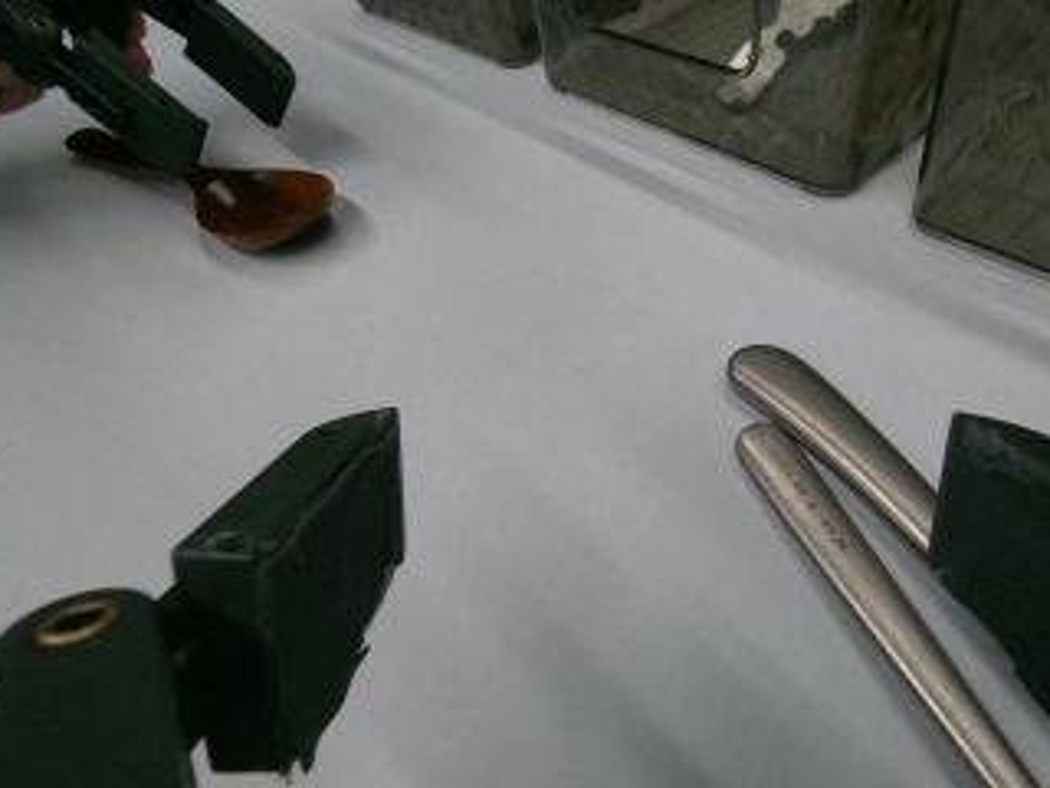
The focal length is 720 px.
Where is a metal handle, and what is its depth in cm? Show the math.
Position in the image: (779, 385)
Opposite edges: (822, 462), (861, 418)
Apparent size = √((861 − 822)² + (462 − 418)²) = 59 px
Physical size ≈ 1.4 cm
Depth = focal length × physical size / apparent size = 720 × 1.4 / 59 = 17.1 cm
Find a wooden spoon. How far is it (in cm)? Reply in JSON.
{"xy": [257, 205], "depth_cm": 24.6}
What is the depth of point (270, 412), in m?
0.197
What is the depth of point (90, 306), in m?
0.245
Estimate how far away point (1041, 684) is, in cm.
7.6
